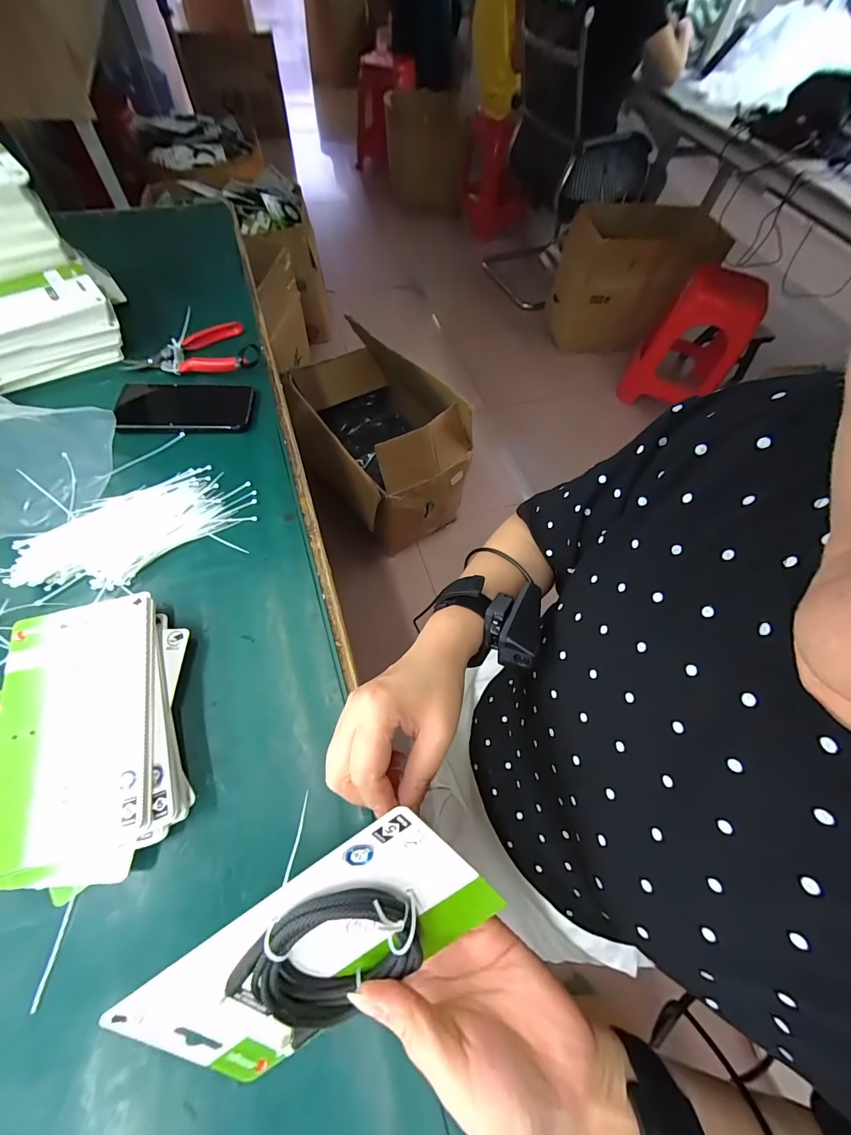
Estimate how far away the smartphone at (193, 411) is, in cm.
48.1
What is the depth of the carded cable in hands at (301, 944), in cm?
19.1
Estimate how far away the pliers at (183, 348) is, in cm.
52.6
